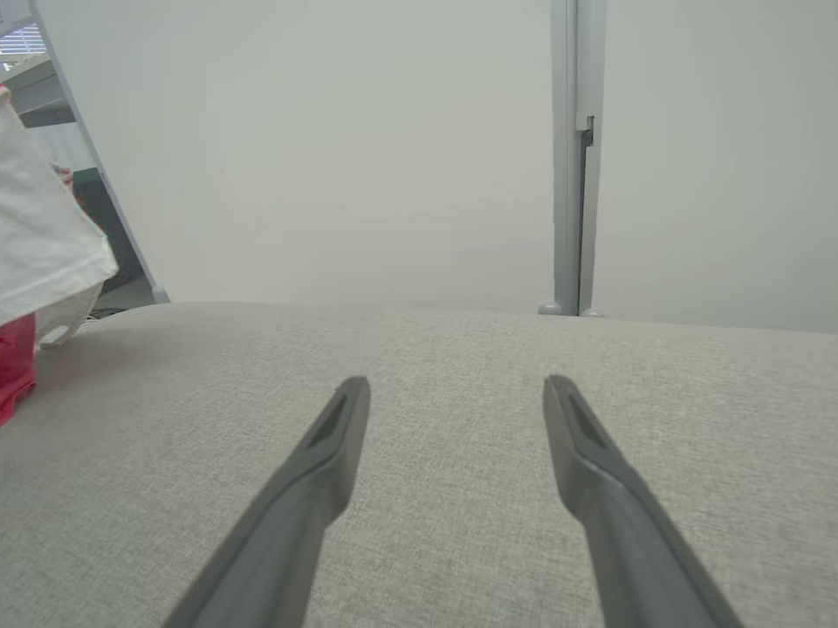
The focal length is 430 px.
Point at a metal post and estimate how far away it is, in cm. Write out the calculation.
Location: (570, 156)
Opposite edges: (553, 156), (600, 158)
Size in the image = √((600 − 553)² + (158 − 156)²) = 47 px
Actual size ≈ 6.3 cm
Distance from the camera = focal length × actual size / size in the image = 430 × 6.3 / 47 = 57.6 cm
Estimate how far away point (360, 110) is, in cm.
65.0
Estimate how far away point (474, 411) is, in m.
0.248
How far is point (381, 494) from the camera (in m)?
0.201
